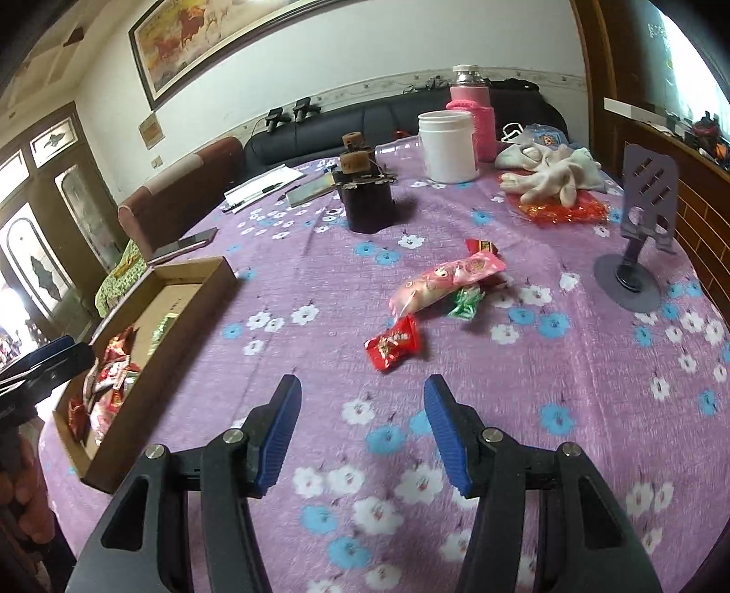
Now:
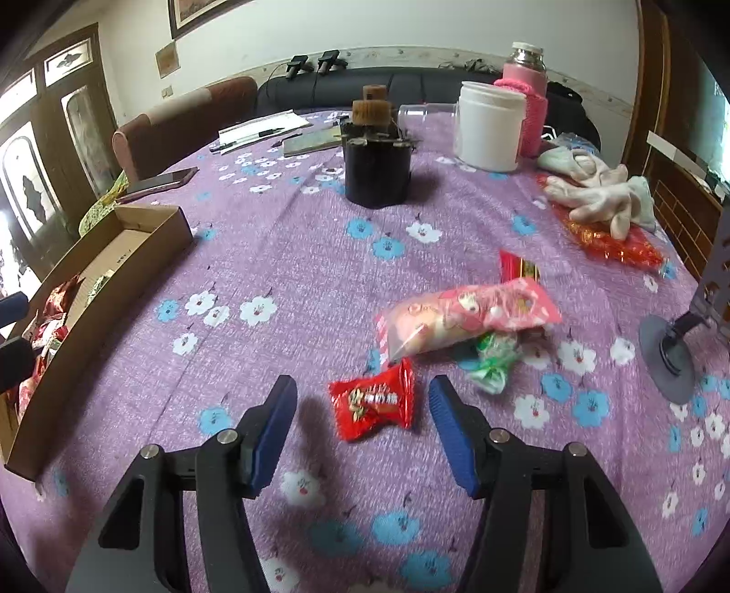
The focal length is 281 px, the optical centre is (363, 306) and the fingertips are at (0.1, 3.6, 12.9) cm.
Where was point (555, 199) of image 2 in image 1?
[509, 191]
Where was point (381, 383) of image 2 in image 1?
[396, 330]
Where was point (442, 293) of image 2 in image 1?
[424, 272]
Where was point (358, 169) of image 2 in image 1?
[354, 207]
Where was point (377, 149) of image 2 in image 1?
[364, 189]
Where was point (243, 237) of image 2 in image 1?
[280, 272]
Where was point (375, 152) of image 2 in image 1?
[363, 191]
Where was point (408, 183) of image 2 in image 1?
[393, 208]
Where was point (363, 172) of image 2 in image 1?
[358, 208]
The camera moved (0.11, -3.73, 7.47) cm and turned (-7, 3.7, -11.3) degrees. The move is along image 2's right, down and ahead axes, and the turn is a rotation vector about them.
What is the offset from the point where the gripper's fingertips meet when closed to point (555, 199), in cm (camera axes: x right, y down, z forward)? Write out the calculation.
Same point in image 1: (509, 191)
Lens distortion: too large to triangulate
Depth ≈ 22.4 cm
Right of the camera ≈ 19.7 cm
Down from the camera ≈ -11.1 cm
Offset = (right, down, depth) − fingertips = (19.7, -11.1, 22.4) − (0.1, 3.6, 12.9) = (19.6, -14.7, 9.5) cm
Would closing now pinch that exact spot? no
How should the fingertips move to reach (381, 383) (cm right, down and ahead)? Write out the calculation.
Same point in image 1: (396, 330)
Lens distortion: small
Corrected for the turn = (396, 330) rotated by (7, -3.7, 11.3) degrees = (376, 300)
Shift in y = 300 − 383 = -83 px
Pixels from centre = 300 − 306 = -6 px
Depth = (focal length × move down − pixels from centre × move ahead) / shift = (281 × (-3.73) − (-6) × 7.47) / (-83) = (-1048.13 − (-44.82)) / (-83) = -1003.31 / (-83) = 12.1 cm
Right of the camera = (x − centre x) × depth / focal length = (381 − 363) × 12.1 / 281 = 0.8 cm
Down from the camera = (y − centre y) × depth / focal length = (383 − 306) × 12.1 / 281 = 3.3 cm
Offset = (right, down, depth) − fingertips = (0.8, 3.3, 12.1) − (0.1, 3.6, 12.9) = (0.7, -0.3, -0.8) cm
Would closing now pinch that exact spot? yes
